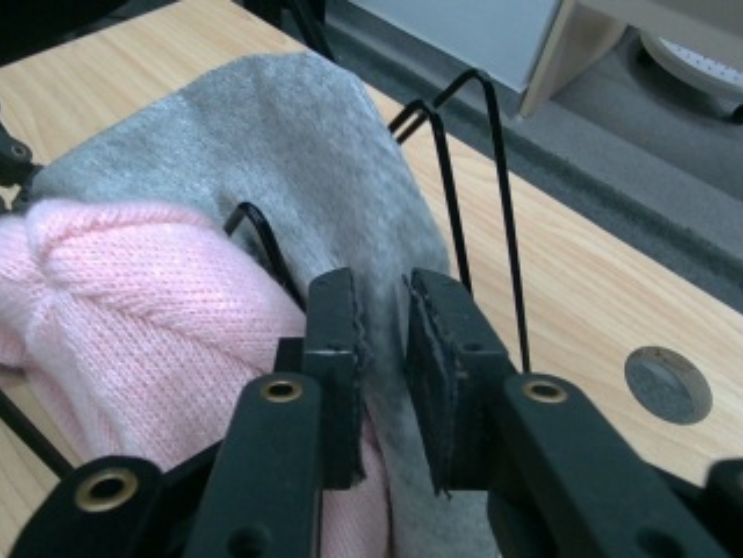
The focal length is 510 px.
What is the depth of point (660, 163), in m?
1.296
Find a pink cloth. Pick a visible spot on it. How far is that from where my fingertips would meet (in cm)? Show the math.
Where the fingertips would meet: pixel (377, 317), depth ≈ 11.2 cm
Pink cloth: pixel (107, 296), depth ≈ 8.9 cm
Ahead = object depth - fingertip depth = 8.9 - 11.2 = -2.3 cm
Right of the fingertips ≈ -4.9 cm
Down from the fingertips ≈ -0.5 cm
Total distance = √(ahead² + right² + down²) = √((-2.3)² + (-4.9)² + (-0.5)²) = 5.4 cm
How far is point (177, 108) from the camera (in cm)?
18.9
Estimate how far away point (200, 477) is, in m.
0.064
